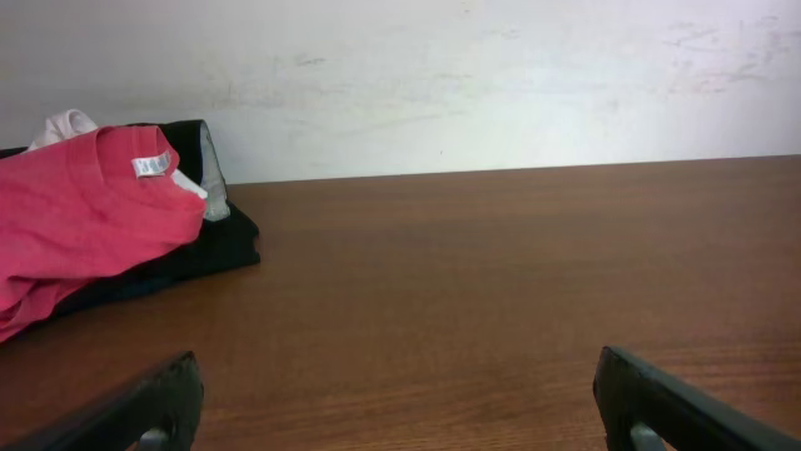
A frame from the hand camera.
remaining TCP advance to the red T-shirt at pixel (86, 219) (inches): 9
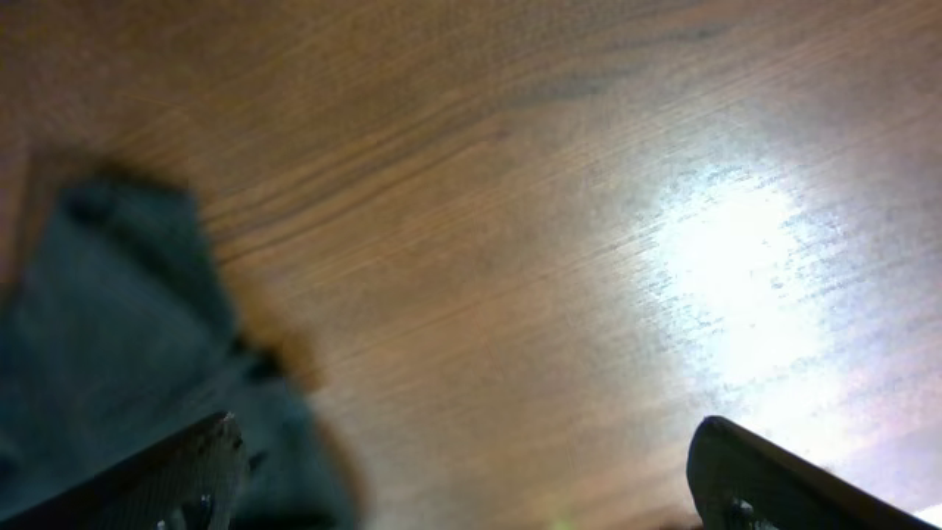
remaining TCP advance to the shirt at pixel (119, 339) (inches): 5
